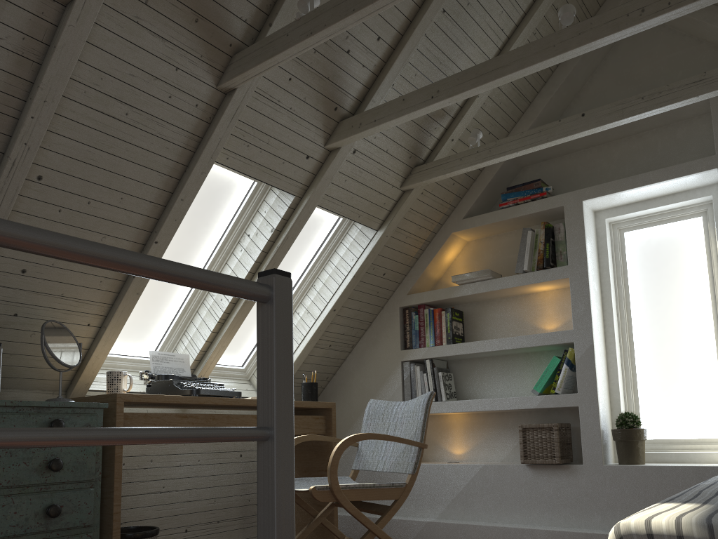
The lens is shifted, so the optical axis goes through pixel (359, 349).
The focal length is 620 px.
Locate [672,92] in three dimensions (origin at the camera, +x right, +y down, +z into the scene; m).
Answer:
(1.23, -1.01, 2.42)

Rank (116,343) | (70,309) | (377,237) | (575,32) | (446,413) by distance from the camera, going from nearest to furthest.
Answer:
(575,32) → (70,309) → (116,343) → (377,237) → (446,413)

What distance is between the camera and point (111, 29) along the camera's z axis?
1.90 metres

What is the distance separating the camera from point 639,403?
317 centimetres

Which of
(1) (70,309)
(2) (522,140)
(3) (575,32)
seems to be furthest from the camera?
(2) (522,140)

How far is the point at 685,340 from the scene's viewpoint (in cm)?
312

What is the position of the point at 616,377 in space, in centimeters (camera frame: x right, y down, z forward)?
(132, 14, 315)

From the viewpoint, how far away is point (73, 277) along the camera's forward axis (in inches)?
94.2

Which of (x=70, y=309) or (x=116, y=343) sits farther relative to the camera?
(x=116, y=343)

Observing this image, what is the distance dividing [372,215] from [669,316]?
1613 millimetres

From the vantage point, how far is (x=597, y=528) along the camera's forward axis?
2941 millimetres

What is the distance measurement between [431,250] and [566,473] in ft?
4.81

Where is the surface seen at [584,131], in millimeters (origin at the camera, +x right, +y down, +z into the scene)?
(958, -927, 2622)

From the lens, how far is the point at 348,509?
218cm

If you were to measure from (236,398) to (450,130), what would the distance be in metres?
1.69

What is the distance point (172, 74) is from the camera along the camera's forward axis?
6.89 ft

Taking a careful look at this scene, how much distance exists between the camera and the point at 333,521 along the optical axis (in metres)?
3.29

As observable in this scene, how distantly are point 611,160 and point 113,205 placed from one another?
2498 millimetres

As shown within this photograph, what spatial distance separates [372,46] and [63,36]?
3.94ft

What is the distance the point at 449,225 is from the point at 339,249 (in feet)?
2.21

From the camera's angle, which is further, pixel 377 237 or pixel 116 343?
pixel 377 237

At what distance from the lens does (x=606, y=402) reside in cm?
311
